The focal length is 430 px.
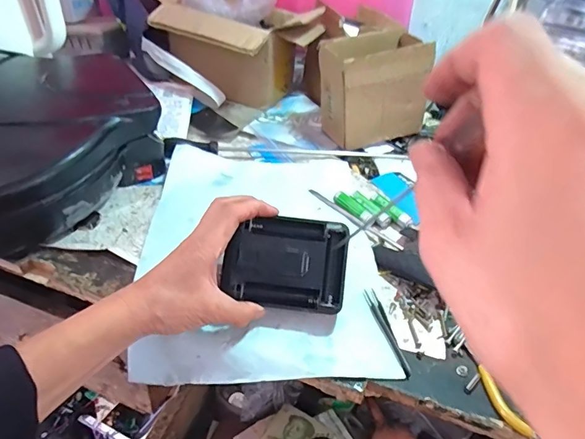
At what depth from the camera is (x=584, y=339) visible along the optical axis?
11.8cm

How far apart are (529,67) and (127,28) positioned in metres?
0.840

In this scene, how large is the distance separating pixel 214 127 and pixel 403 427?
0.540 m

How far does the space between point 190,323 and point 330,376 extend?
0.420ft

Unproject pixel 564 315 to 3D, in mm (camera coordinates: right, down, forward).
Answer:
(76, 27, 120)

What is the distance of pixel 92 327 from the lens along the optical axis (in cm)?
33.8

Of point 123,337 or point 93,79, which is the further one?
point 93,79

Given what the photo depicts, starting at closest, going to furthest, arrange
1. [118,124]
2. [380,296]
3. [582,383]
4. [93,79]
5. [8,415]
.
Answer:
[582,383] < [8,415] < [380,296] < [118,124] < [93,79]

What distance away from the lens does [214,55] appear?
72.5 cm

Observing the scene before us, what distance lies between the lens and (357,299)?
0.441m

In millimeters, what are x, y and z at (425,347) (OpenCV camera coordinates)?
(124, 120, 405)

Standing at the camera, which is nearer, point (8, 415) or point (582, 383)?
point (582, 383)

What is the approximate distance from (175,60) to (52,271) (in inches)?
17.59

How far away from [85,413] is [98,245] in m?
0.571

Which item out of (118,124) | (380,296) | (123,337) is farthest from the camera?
(118,124)

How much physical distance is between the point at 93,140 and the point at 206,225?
0.186 metres

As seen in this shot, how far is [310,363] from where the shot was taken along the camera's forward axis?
0.381m

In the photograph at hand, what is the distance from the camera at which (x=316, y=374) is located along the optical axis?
373 mm

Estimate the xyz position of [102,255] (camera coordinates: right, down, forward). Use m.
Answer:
(-0.205, 0.039, 0.467)

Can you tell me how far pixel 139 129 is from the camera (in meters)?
0.528

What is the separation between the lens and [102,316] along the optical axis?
34.5 centimetres

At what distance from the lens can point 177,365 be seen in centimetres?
40.2

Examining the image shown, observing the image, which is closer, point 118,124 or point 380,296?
point 380,296
